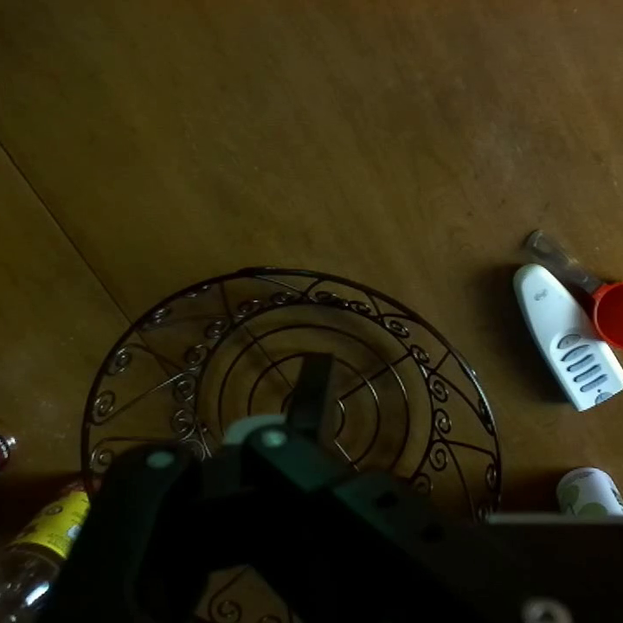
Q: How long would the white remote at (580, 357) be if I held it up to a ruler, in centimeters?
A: 13.2 centimeters
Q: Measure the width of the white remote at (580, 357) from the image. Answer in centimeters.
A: 4.4 centimeters
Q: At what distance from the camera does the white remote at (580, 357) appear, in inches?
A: 20.1 inches
